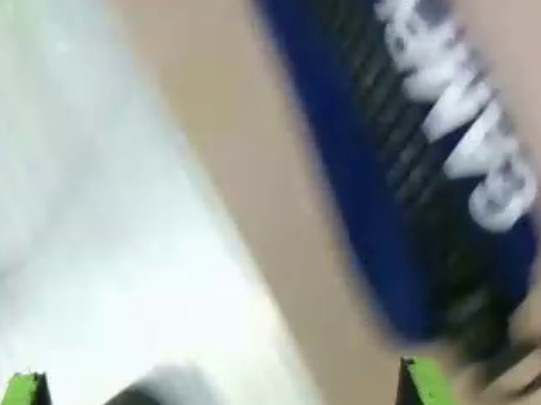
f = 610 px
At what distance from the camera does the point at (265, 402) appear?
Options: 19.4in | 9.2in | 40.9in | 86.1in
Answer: 19.4in
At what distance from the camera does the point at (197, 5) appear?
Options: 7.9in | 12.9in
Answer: 12.9in
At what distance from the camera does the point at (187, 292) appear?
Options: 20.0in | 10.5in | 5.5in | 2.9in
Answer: 20.0in
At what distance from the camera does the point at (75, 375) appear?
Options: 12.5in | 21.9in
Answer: 21.9in
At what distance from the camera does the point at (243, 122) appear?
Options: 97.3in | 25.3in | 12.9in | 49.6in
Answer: 12.9in
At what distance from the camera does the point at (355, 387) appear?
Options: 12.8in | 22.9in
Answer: 12.8in
